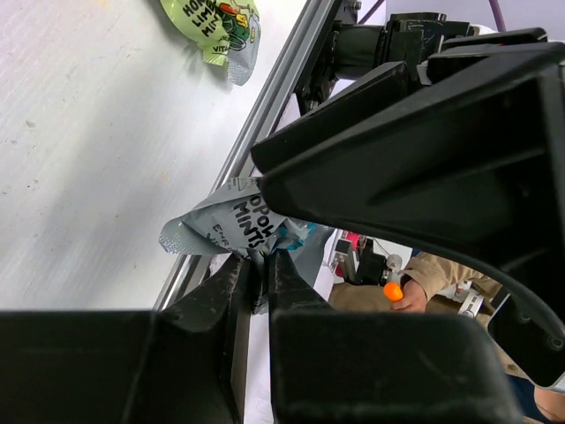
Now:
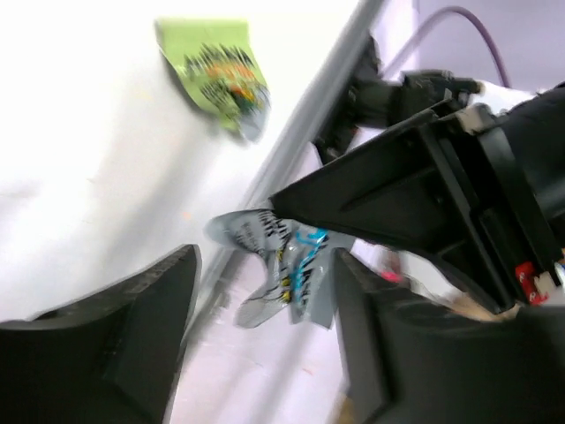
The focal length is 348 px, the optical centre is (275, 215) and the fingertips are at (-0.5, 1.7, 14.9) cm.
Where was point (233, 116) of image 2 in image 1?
[223, 51]
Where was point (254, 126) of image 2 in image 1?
[243, 65]
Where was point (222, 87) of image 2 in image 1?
[214, 7]
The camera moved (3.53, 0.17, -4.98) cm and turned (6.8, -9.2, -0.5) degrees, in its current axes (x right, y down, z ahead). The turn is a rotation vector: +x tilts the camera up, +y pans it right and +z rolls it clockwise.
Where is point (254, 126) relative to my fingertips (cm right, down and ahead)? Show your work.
In image 1: (243, 65)
Lens distortion: small
Corrected for the turn = (243, 65) rotated by (-6.8, 9.2, 0.5) degrees = (300, 112)
Parallax in x = 300 - 254 = 46 px
Pixels from centre = 300 - 275 = 25 px
Depth = (focal length * move right - pixels from centre * move ahead) / parallax = (348 * 3.53 - 25 * (-4.98)) / 46 = (1228.44 - (-124.5)) / 46 = 1352.94 / 46 = 29.4 cm
Right of the camera = (x - centre x) * depth / focal length = (254 - 275) * 29.4 / 348 = -1.8 cm
Down from the camera = (y - centre y) * depth / focal length = (126 - 215) * 29.4 / 348 = -7.5 cm
Offset = (right, down, depth) - fingertips = (-1.8, -7.5, 29.4) - (-0.5, 1.7, 14.9) = (-1.3, -9.2, 14.5) cm
Between the fingers? no
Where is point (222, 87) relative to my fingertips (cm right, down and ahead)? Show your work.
In image 1: (214, 7)
Lens distortion: small
Corrected for the turn = (214, 7) rotated by (-6.8, 9.2, 0.5) degrees = (274, 62)
Parallax in x = 274 - 222 = 52 px
Pixels from centre = 274 - 275 = -1 px
Depth = (focal length * move right - pixels from centre * move ahead) / parallax = (348 * 3.53 - (-1) * (-4.98)) / 52 = (1228.44 - 4.98) / 52 = 1223.46 / 52 = 23.5 cm
Right of the camera = (x - centre x) * depth / focal length = (222 - 275) * 23.5 / 348 = -3.6 cm
Down from the camera = (y - centre y) * depth / focal length = (87 - 215) * 23.5 / 348 = -8.6 cm
Offset = (right, down, depth) - fingertips = (-3.6, -8.6, 23.5) - (-0.5, 1.7, 14.9) = (-3.1, -10.3, 8.6) cm
Between the fingers? no
